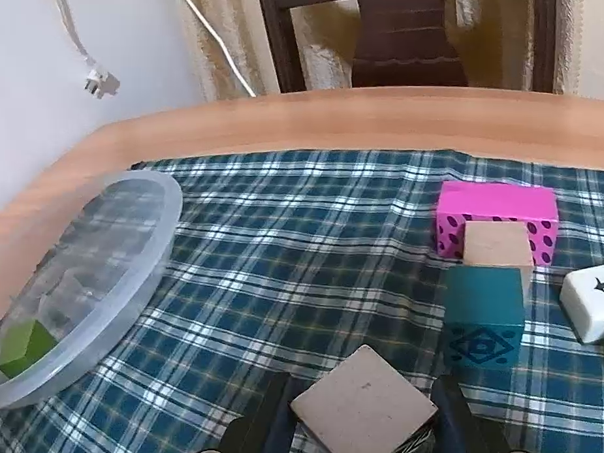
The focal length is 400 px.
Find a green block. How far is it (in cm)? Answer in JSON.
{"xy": [28, 345], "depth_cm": 16.1}
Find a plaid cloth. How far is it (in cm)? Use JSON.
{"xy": [295, 281], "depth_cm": 20.6}
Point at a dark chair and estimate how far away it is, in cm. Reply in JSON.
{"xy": [399, 6], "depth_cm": 40.7}
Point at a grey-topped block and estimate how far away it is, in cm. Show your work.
Location: (361, 404)
Edges: (326, 449), (407, 379)
Size in pixels = √((407 − 326)² + (449 − 379)²) = 107 px
Physical size ≈ 2.9 cm
Depth = focal length × physical size / size in pixels = 400 × 2.9 / 107 = 10.8 cm
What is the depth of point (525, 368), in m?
0.15
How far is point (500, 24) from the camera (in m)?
0.49
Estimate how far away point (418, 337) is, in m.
0.17
